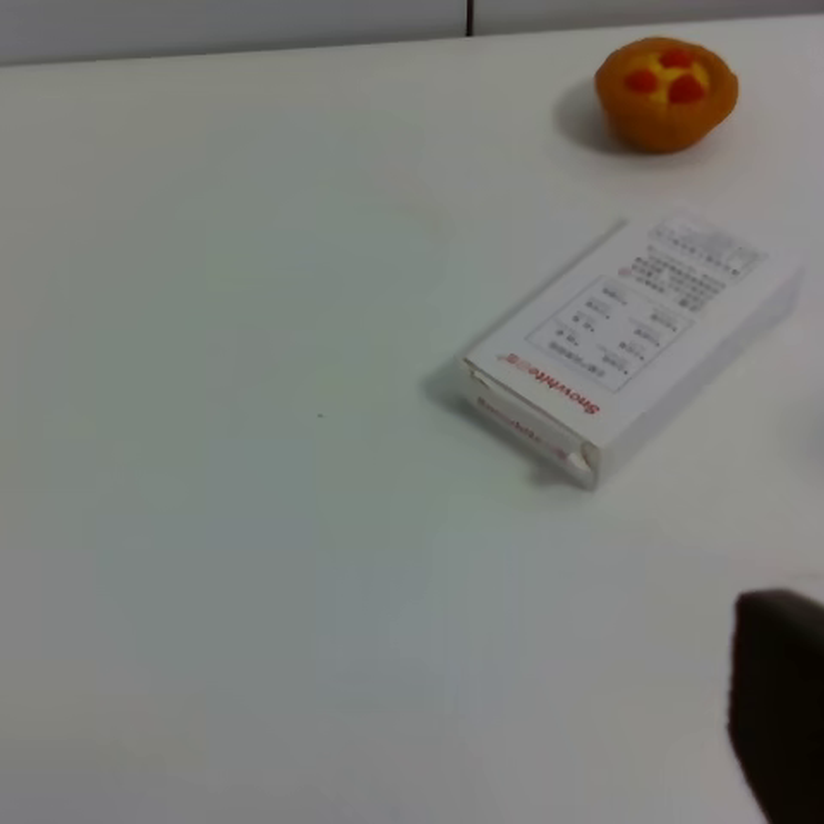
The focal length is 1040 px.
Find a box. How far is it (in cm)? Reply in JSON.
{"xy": [587, 369], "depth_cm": 45.0}
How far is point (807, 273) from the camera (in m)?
0.526
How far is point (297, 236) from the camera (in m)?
0.570
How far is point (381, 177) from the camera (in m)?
0.598
